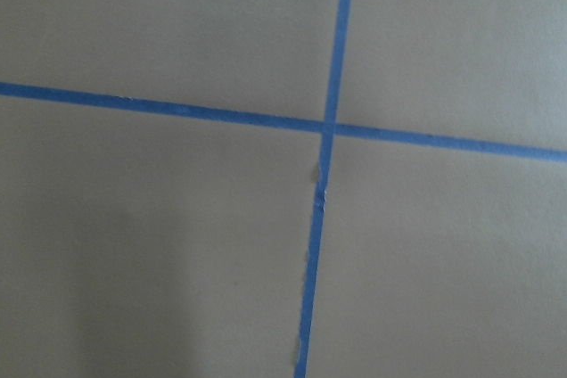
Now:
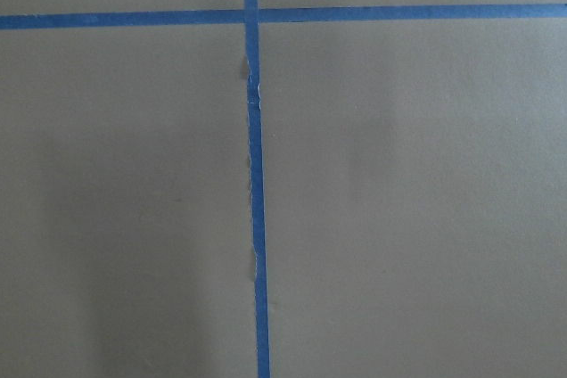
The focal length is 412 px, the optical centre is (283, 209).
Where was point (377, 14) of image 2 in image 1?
[438, 142]
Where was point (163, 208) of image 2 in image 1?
[221, 289]
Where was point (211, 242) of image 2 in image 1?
[261, 325]
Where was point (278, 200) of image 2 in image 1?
[328, 294]
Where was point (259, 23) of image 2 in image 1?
[335, 135]
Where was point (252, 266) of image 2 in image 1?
[295, 352]
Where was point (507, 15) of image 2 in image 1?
[547, 158]
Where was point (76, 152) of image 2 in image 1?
[148, 228]
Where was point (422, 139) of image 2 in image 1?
[462, 255]
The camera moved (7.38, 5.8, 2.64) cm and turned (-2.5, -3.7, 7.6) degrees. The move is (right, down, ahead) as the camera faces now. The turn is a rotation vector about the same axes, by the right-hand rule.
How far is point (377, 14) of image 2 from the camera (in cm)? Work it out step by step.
Match in image 1: (438, 142)
Lens distortion: small
With the camera's turn undone = (438, 142) rotated by (2.5, 3.7, -7.6) degrees = (459, 99)
Disparity in y = 99 - 14 = 85 px
Pixels from centre = 99 - 209 = -110 px
Depth = (focal length * move down - pixels from centre * move ahead) / disparity = (412 * 5.8 - (-110) * 2.64) / 85 = (2389.6 - (-290.4)) / 85 = 2680 / 85 = 31.5 cm
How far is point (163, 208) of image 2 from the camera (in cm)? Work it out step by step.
Match in image 1: (221, 289)
Lens distortion: small
With the camera's turn undone = (221, 289) rotated by (2.5, 3.7, -7.6) degrees = (258, 276)
Disparity in x = 258 - 163 = 95 px
Pixels from centre = 258 - 283 = -25 px
Depth = (focal length * move right - pixels from centre * move ahead) / disparity = (412 * 7.38 - (-25) * 2.64) / 95 = (3040.56 - (-66)) / 95 = 3106.56 / 95 = 32.7 cm
